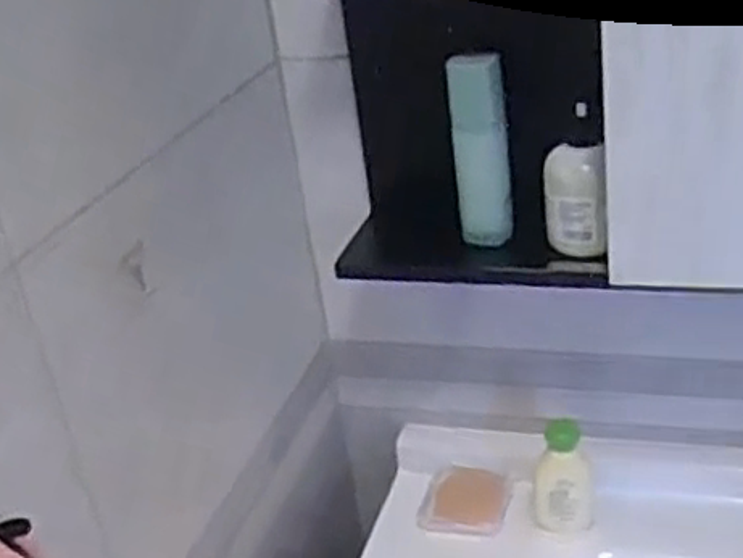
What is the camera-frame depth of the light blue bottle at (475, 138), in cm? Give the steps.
Edges: (474, 53), (490, 247)
Actual size across the view ≈ 16.3 cm
Size in the image = √((490 - 474)² + (247 - 53)²) = 195 px
Focal length ≈ 1030 px
Depth = focal length · actual size / size in the image = 1030 · 16.3 / 195 = 86.1 cm
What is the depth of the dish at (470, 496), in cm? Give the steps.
Edges: (423, 500), (509, 500)
Actual size across the view ≈ 8.7 cm
Size in the image = 509 - 423 = 86 px
Depth = focal length · actual size / size in the image = 1030 · 8.7 / 86 = 104.2 cm
